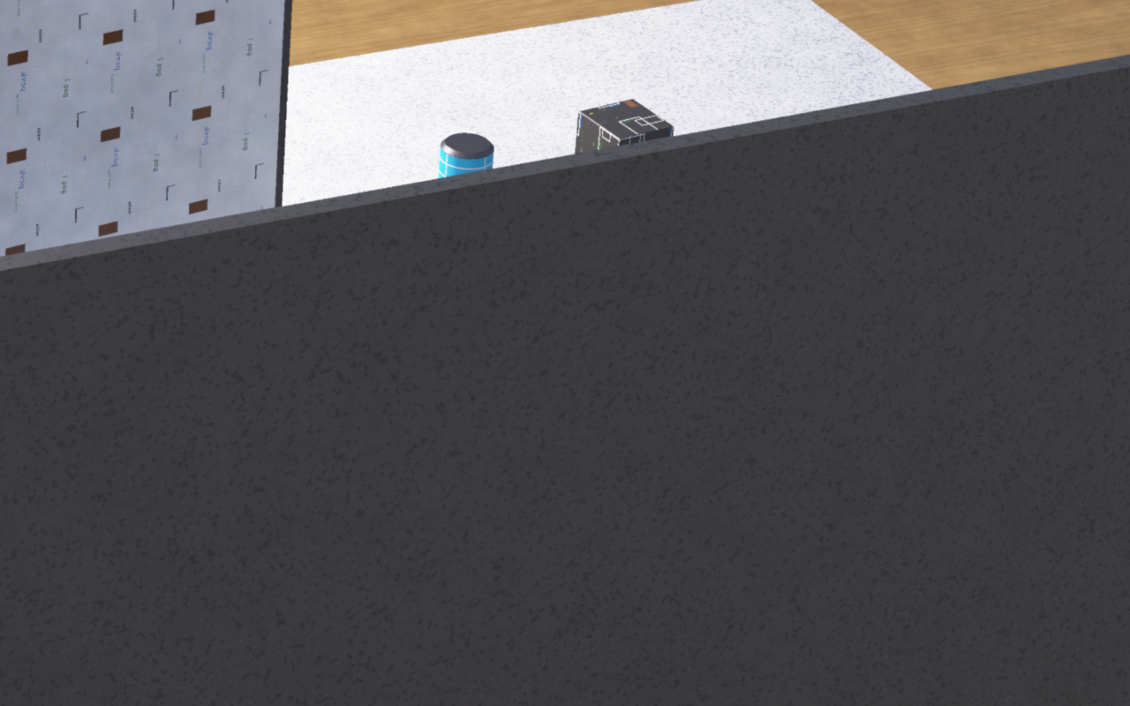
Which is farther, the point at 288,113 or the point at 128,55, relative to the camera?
the point at 288,113

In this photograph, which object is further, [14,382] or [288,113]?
[288,113]

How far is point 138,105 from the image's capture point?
3584 millimetres

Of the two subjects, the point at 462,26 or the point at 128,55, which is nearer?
the point at 128,55

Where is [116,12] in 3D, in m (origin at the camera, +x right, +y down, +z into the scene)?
(-0.395, -0.300, 3.524)

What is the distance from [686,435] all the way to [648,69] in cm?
121.0

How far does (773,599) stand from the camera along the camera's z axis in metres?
3.39

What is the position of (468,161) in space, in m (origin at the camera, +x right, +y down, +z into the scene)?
(-0.094, -0.186, 3.885)

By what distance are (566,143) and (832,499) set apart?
947mm

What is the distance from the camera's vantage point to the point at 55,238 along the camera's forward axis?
141.51 inches

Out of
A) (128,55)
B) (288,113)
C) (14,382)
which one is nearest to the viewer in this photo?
(14,382)

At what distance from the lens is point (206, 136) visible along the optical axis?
364.7cm

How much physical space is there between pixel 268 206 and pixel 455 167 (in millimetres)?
238

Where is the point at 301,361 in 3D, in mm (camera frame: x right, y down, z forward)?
(-199, 6, 3023)

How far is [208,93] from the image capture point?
3.63m

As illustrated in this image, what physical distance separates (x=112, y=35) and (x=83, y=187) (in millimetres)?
146

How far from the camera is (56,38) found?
3497 millimetres

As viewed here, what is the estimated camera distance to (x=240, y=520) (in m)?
3.06

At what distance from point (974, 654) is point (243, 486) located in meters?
0.81

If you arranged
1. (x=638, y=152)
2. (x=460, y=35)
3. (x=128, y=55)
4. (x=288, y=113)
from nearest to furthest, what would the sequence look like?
(x=638, y=152) → (x=128, y=55) → (x=288, y=113) → (x=460, y=35)

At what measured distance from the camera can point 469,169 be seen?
3890 millimetres

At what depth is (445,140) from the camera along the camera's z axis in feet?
12.81

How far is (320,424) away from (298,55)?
3.17 metres
